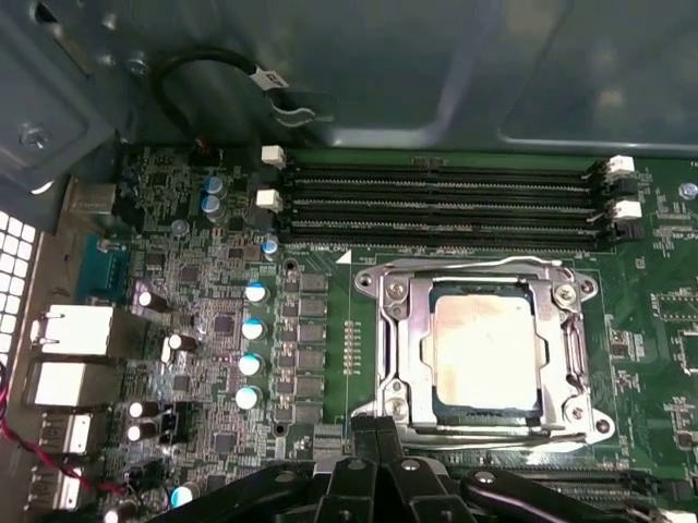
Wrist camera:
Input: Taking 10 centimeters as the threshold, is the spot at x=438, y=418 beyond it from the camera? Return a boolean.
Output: true
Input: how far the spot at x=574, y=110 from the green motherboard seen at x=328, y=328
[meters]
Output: 0.132 meters
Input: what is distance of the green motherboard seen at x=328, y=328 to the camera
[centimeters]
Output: 17.8 centimeters
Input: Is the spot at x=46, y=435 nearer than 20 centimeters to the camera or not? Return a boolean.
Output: true
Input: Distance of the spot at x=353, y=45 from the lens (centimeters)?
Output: 14.5 centimeters
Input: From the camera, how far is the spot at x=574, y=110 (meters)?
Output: 0.172 meters
